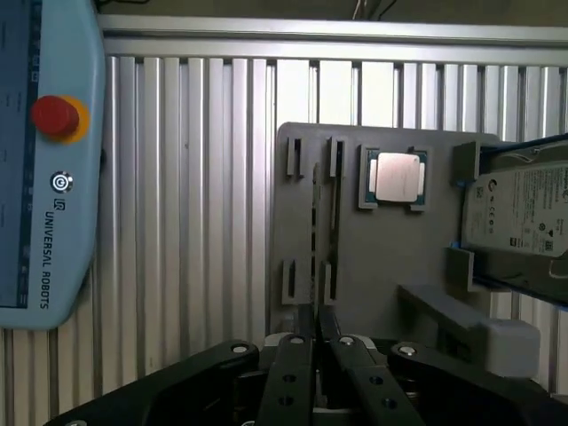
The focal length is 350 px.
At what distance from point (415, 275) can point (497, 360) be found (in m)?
0.140

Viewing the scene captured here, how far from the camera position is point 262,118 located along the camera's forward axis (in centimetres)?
32.3

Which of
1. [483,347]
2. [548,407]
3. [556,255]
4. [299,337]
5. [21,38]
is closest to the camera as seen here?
[548,407]

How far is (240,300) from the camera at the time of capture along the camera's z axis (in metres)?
0.324

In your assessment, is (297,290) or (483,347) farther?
(297,290)

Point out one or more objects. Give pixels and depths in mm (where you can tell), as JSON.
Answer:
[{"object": "silver hard drive", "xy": [518, 214], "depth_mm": 246}, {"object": "silver processor", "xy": [397, 177], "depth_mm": 305}, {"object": "slatted table", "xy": [195, 194], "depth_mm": 321}, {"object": "red button", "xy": [54, 116], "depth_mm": 255}, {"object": "grey holder plate", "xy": [391, 257], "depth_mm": 321}, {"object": "ram", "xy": [313, 227]}]

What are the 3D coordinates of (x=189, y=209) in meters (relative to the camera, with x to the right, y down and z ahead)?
(-0.086, -0.008, 0.321)

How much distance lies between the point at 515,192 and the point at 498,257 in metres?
0.052

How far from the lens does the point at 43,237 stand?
0.276 meters

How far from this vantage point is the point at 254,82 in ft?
1.056

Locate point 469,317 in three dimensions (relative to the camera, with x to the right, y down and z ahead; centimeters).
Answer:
(11.4, 6.1, 21.2)

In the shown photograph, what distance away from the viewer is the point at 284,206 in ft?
1.042

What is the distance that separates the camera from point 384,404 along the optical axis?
75mm

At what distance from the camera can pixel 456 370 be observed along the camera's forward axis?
0.302 feet

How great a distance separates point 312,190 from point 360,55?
135 millimetres

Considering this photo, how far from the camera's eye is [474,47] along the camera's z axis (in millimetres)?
331

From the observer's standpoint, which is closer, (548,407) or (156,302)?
(548,407)

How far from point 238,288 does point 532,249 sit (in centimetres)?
23.3
